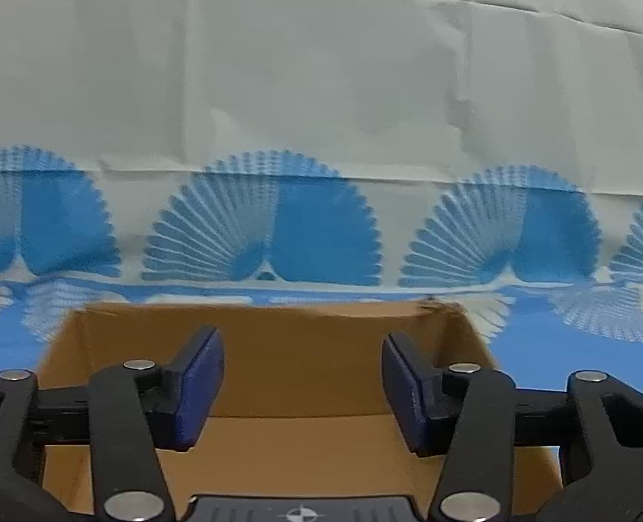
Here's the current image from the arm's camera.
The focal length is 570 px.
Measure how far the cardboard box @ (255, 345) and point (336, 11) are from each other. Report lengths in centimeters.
39.4 centimeters.
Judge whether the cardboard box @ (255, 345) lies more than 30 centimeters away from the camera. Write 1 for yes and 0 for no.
1
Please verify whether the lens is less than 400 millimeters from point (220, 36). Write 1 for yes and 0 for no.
0
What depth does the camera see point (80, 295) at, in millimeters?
630 millimeters.
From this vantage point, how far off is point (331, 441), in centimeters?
42.6 centimeters.
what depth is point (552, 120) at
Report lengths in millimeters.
654 millimeters.
